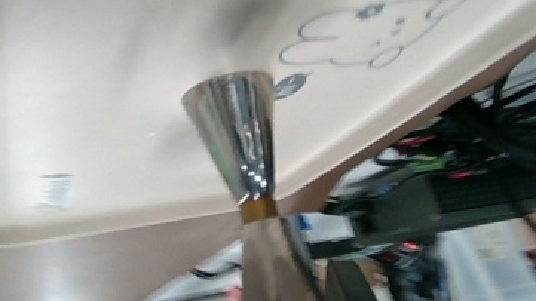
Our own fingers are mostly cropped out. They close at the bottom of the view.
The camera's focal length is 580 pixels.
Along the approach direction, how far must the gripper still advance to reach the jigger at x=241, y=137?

2.9 inches.

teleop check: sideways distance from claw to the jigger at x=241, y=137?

Right by 1.2 inches.

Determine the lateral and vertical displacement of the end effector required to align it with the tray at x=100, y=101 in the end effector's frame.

Left by 1.0 inches / up by 1.8 inches.

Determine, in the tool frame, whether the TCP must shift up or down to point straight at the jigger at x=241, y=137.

Up.

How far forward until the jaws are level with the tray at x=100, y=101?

2.7 inches.

